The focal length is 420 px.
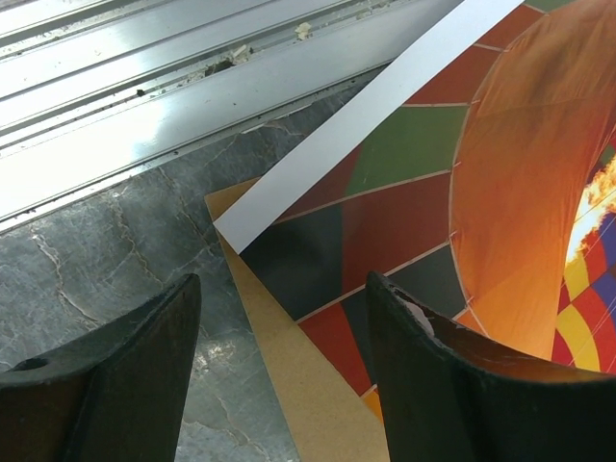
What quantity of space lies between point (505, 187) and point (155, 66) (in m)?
0.16

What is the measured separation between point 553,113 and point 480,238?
0.213 ft

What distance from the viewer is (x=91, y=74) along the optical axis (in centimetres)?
15.3

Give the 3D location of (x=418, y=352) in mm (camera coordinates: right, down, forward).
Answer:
(23, 26, 89)

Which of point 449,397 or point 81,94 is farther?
point 81,94

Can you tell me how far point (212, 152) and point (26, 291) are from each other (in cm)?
8.2

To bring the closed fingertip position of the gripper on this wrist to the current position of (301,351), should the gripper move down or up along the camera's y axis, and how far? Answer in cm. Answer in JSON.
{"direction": "down", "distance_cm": 3.0}

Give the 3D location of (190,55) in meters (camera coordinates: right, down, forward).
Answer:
(-0.047, -0.070, 0.163)

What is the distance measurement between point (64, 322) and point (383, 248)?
0.12m

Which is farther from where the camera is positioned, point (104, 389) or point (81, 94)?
point (81, 94)

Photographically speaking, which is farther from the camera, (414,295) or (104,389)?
(414,295)

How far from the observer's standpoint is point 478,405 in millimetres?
63

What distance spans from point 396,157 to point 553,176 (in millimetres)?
83

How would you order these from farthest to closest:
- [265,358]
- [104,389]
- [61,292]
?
[265,358]
[61,292]
[104,389]

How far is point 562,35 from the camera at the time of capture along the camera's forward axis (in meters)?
0.18

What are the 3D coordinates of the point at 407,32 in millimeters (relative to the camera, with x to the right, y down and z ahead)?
(43, -87, 183)

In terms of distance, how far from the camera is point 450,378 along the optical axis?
0.238 feet

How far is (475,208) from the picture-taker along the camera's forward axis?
7.26 inches

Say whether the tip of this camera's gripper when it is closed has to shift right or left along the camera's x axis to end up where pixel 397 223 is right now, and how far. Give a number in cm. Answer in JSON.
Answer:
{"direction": "right", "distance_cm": 4.7}

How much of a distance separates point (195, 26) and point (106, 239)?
0.09m

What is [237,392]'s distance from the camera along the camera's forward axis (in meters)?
0.17

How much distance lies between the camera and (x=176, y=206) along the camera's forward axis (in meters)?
0.15

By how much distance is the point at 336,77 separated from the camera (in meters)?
0.17

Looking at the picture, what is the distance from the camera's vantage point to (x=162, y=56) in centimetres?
16.0

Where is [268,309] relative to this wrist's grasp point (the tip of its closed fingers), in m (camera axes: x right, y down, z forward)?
(-0.006, 0.012, 0.015)

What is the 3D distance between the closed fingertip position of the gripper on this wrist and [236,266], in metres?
0.02

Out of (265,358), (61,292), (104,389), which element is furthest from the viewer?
(265,358)
